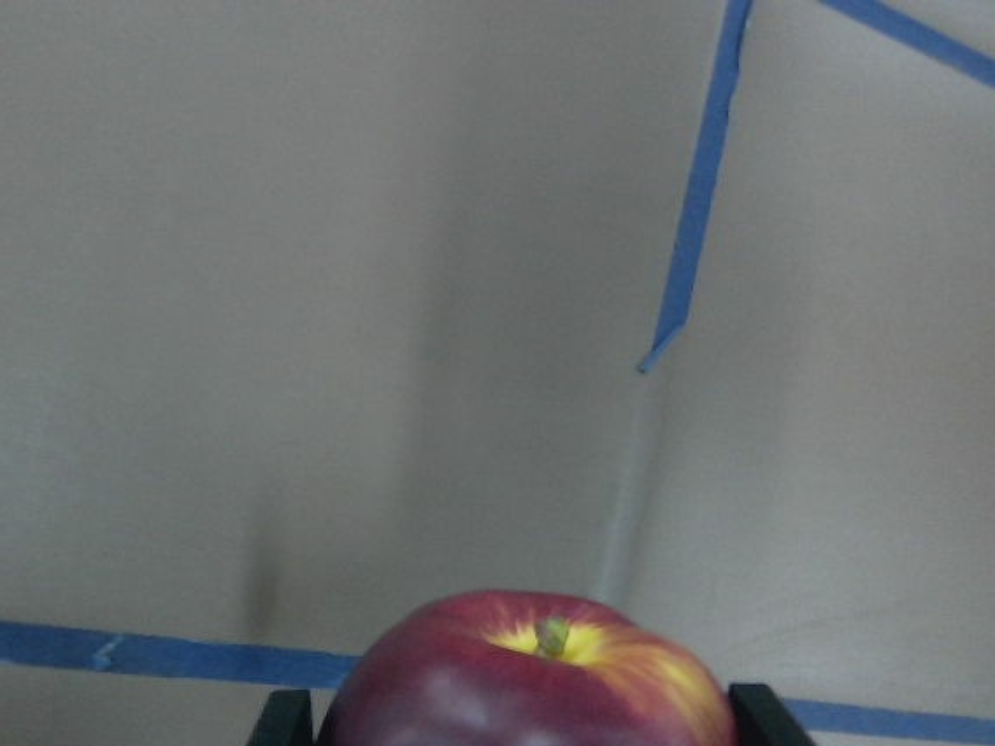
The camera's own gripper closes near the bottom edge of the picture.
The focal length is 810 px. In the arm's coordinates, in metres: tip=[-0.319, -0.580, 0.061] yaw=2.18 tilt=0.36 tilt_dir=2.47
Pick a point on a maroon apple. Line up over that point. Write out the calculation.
Maroon apple: at (508, 715)
Going straight down, the gripper lands at: (515, 716)
Offset right in the image ≈ -0.012 m
Offset up in the image ≈ 0.011 m
Image right, in the arm's axes = (cos(yaw), sin(yaw)) = (cos(2.18), sin(2.18)) = (-0.572, 0.820)
Image up, in the arm's axes = (-sin(yaw), cos(yaw)) = (-0.820, -0.572)
Move = offset right × image right + offset up × image up = -0.012 × (-0.572, 0.820) + 0.011 × (-0.820, -0.572) = (-0.002, -0.016) m
Goal = tip + move = (-0.319, -0.580) + (-0.002, -0.016) = (-0.321, -0.596) m
Length of the move = √((-0.002)² + (-0.016)²) = 0.016 m
Lined up to begin with (within 0.02 m)? 0.016 < 0.02, so yes
